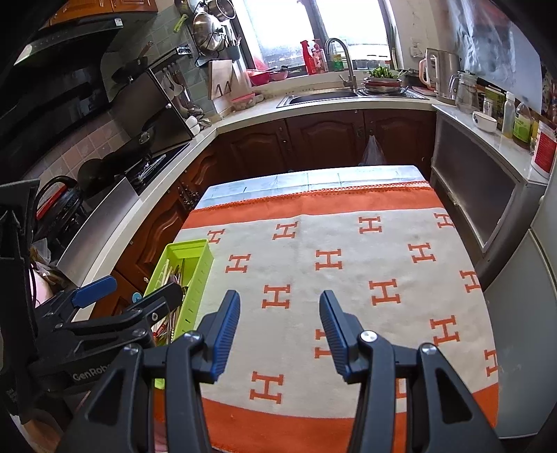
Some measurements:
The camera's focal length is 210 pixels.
closer one (the surface at [378, 99], the surface at [371, 278]) - The surface at [371, 278]
farther target (the surface at [102, 206], the surface at [272, 80]) - The surface at [272, 80]
larger camera distance the surface at [266, 160] or the surface at [216, 388] - The surface at [266, 160]
the surface at [243, 88] depth value - 1.132 metres
line length the surface at [266, 160] to the surface at [243, 88] - 0.619 metres
